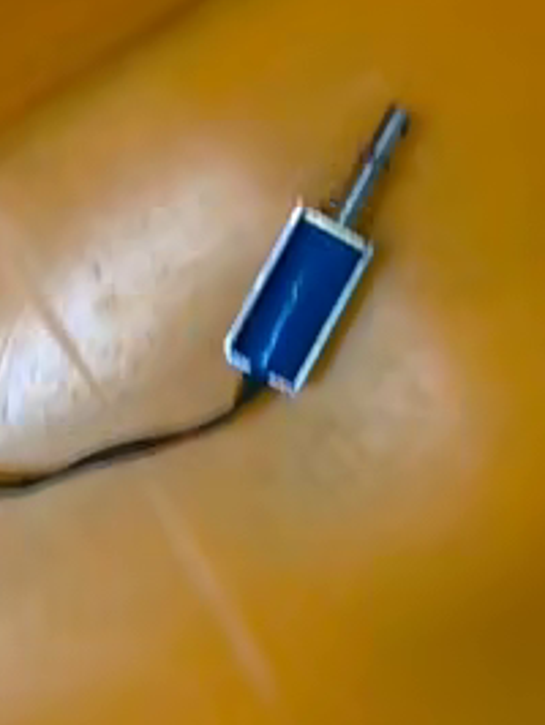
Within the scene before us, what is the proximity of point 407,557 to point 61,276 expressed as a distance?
86 mm

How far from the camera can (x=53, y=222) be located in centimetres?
21.2

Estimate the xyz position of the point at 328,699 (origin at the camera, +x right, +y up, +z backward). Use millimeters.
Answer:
(11, -68, -210)

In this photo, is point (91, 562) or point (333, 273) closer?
point (333, 273)

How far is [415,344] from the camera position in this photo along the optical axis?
0.204 metres

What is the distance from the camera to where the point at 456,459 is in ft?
0.670

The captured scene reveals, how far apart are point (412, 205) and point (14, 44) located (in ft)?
0.242

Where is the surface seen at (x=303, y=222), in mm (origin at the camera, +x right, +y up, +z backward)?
(6, 24, -194)

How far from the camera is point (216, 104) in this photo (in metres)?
0.207

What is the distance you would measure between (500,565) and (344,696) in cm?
4.1

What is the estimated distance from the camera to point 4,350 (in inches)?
8.45

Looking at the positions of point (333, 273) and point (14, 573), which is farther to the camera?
point (14, 573)

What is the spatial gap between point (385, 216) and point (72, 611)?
100 millimetres

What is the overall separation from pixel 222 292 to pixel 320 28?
5.0 cm

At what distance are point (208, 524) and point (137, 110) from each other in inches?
3.12

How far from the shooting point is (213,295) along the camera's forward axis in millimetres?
209

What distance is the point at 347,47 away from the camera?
20.3cm

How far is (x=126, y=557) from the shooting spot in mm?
214

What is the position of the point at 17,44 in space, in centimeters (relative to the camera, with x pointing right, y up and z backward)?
(-4.2, 5.1, -18.8)

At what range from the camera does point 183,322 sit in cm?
21.0
